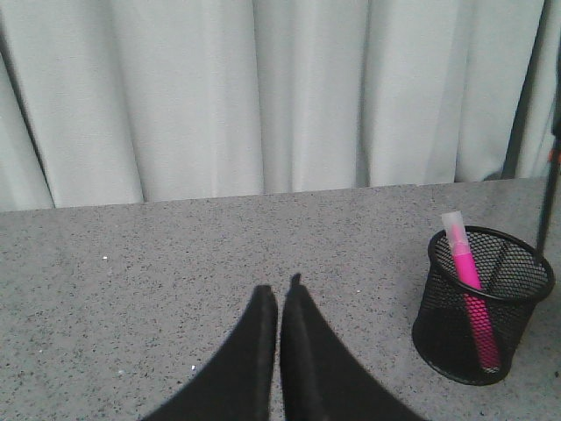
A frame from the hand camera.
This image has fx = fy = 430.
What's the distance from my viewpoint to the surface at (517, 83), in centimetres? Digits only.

60.6

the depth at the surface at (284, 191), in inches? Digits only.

24.0

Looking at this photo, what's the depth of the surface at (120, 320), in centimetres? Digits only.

39.3

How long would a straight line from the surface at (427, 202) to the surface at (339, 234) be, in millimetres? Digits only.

147

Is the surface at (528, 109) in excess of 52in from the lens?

No

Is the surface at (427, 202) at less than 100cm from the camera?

Yes

